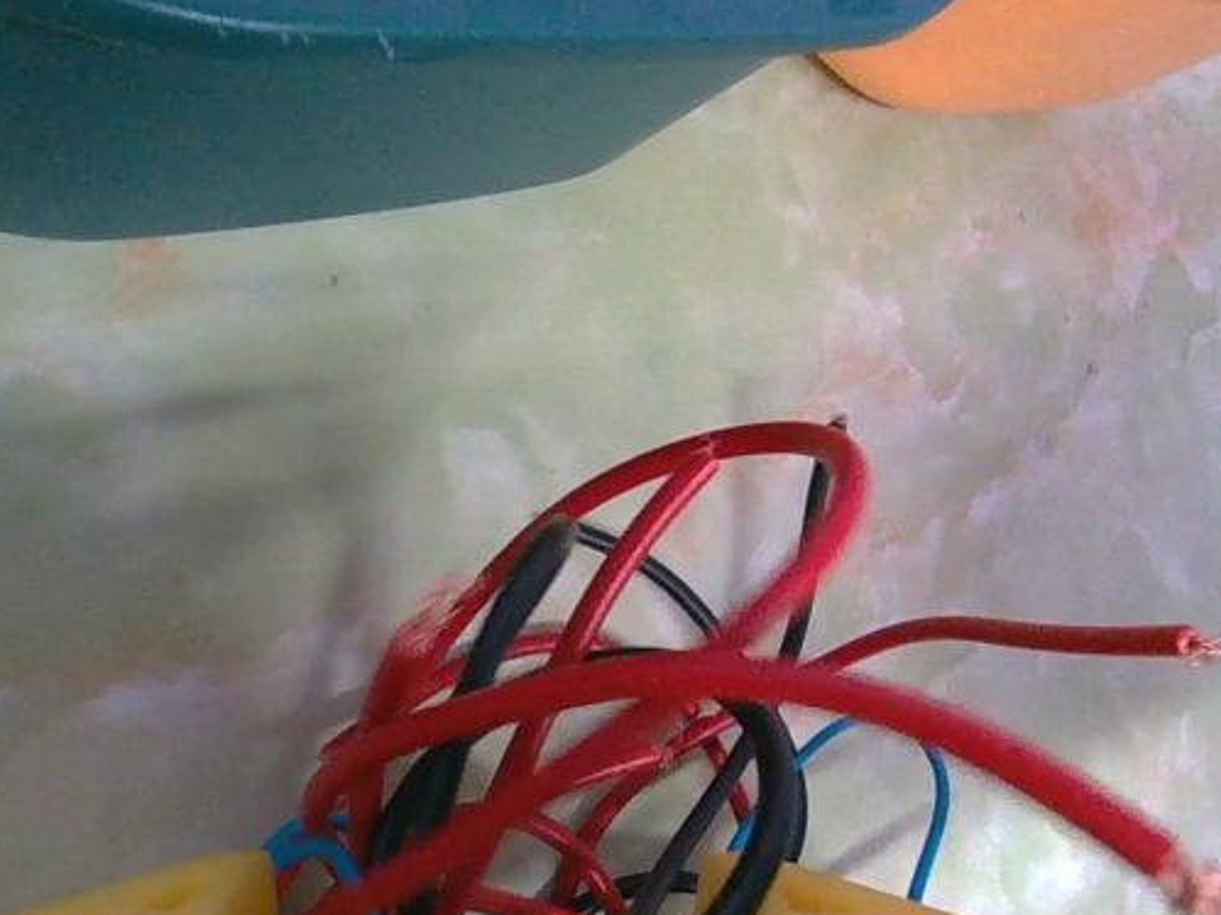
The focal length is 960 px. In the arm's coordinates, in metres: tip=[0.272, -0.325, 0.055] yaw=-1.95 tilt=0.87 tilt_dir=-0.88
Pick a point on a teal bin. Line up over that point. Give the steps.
Teal bin: pixel (30, 94)
Where the gripper would land: (462, 836)
Offset right in the picture ≈ -0.049 m
Offset up in the picture ≈ 0.058 m
Picture right, in the arm's axes = (cos(yaw), sin(yaw)) = (cos(-1.95), sin(-1.95)) = (-0.370, -0.929)
Picture up, in the arm's axes = (-sin(yaw), cos(yaw)) = (0.929, -0.370)
Move = offset right × picture right + offset up × picture up = -0.049 × (-0.370, -0.929) + 0.058 × (0.929, -0.370) = (0.072, 0.024) m
Goal = tip + move = (0.272, -0.325) + (0.072, 0.024) = (0.344, -0.301) m
Length of the move = √(0.072² + 0.024²) = 0.076 m
Lined up to begin with (within 0.02 m)? 0.076 ≥ 0.02, so no
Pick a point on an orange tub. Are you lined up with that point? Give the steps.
Orange tub: pixel (1048, 28)
Where the gripper would land: (462, 836)
Offset right in the picture ≈ 0.105 m
Offset up in the picture ≈ 0.133 m
Picture right, in the arm's axes = (cos(yaw), sin(yaw)) = (cos(-1.95), sin(-1.95)) = (-0.370, -0.929)
Picture up, in the arm's axes = (-sin(yaw), cos(yaw)) = (0.929, -0.370)
Move = offset right × picture right + offset up × picture up = 0.105 × (-0.370, -0.929) + 0.133 × (0.929, -0.370) = (0.085, -0.147) m
Goal = tip + move = (0.272, -0.325) + (0.085, -0.147) = (0.357, -0.472) m
Length of the move = √(0.085² + (-0.147)²) = 0.170 m
Lined up (within 0.02 m)? 0.170 ≥ 0.02, so no
